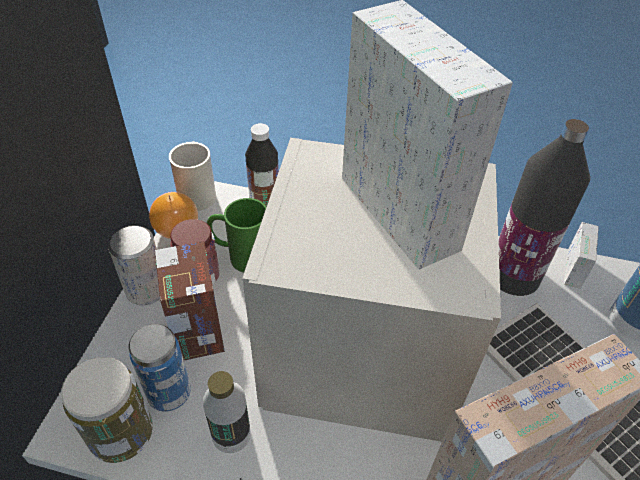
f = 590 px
(1) What's farther from the viewpoint: the bottle at column 261, row 164 or the box at column 189, row 299?
Solution: the bottle
(2) How much distance separates the camera from the jar at column 160, row 367?
Solution: 737 millimetres
(3) Between the spot at column 273, row 409 and the spot at column 568, row 255, what's closest to the camera?
Solution: the spot at column 273, row 409
(4) Estimate the distance between the camera and the spot at column 534, row 470.
Solution: 592 millimetres
(5) Could you check which is nearer to the camera, the spot at column 549, row 166 or the spot at column 519, row 29?
Solution: the spot at column 549, row 166
